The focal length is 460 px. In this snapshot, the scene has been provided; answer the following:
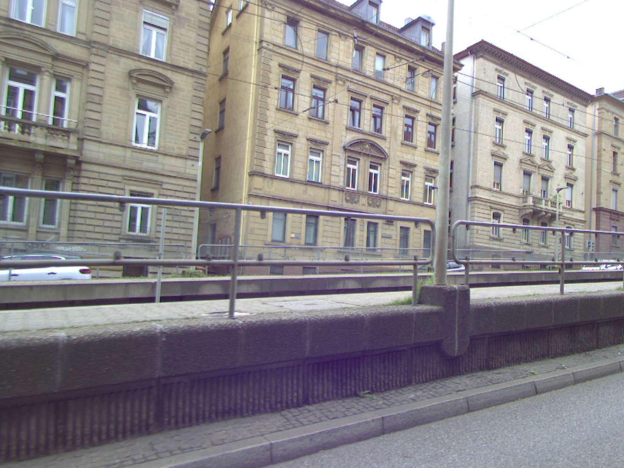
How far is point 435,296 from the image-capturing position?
15.6ft

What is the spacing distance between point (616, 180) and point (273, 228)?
3683cm

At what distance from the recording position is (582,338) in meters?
6.25

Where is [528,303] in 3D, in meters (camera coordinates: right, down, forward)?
(2.67, 0.82, 5.50)

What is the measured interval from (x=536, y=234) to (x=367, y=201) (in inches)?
681

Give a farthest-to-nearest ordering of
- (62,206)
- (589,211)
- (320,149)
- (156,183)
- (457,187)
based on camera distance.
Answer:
1. (589,211)
2. (457,187)
3. (320,149)
4. (156,183)
5. (62,206)

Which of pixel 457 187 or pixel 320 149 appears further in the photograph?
pixel 457 187

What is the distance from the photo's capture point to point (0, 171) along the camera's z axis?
63.9ft

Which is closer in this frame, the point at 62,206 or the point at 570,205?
the point at 62,206

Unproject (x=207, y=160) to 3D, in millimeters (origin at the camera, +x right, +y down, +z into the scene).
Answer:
(-6659, -4517, 30361)

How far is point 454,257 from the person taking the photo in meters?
5.17

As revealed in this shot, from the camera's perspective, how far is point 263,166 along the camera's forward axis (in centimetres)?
2441

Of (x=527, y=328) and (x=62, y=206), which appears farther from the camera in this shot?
(x=62, y=206)

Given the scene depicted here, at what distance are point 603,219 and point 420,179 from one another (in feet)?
77.4

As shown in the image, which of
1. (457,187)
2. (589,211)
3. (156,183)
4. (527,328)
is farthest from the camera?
(589,211)

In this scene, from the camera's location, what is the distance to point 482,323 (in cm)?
499

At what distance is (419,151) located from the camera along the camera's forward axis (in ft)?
99.1

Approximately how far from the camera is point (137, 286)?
10.8 meters

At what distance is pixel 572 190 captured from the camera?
129 feet

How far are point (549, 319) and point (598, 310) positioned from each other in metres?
1.28

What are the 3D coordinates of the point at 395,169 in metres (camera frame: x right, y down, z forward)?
(5.30, -3.90, 29.01)

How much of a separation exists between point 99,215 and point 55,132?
3539 mm

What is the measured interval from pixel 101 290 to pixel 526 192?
32.5 metres
